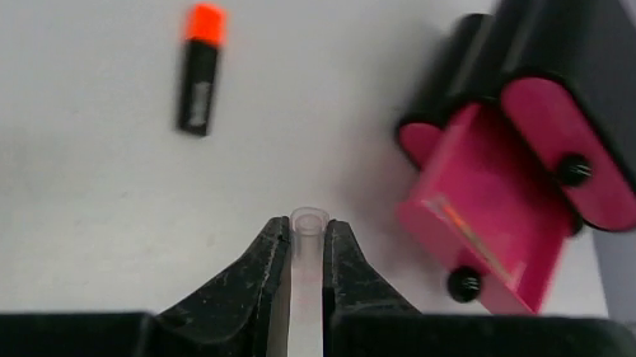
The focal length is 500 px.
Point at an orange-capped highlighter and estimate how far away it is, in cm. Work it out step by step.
Pixel: (206, 19)
Opposite edges: (182, 68), (216, 71)
Apparent size = √((216 − 182)² + (71 − 68)²) = 34 px
Physical size ≈ 2.5 cm
Depth = focal length × physical size / apparent size = 500 × 2.5 / 34 = 36.8 cm
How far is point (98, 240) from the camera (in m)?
0.318
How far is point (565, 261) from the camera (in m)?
0.678
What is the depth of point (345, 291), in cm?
9.0
